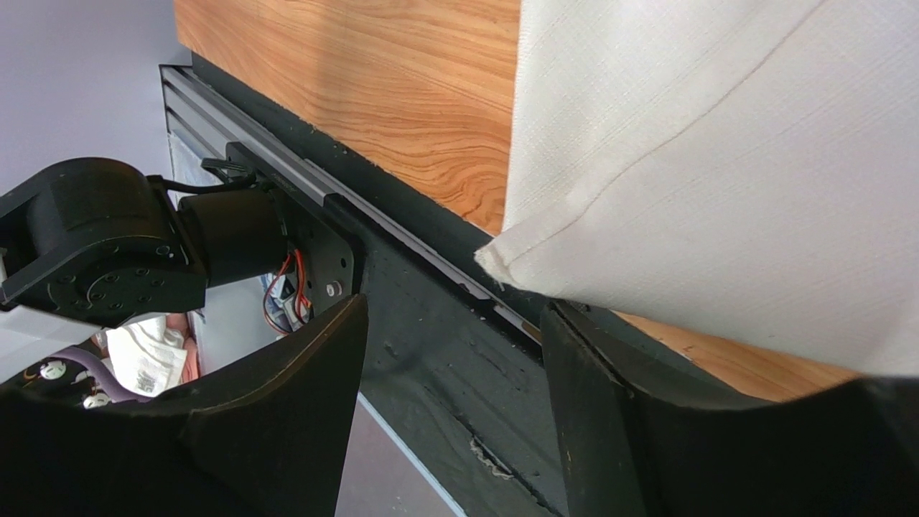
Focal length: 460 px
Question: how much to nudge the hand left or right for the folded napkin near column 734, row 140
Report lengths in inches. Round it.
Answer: right: 3 in

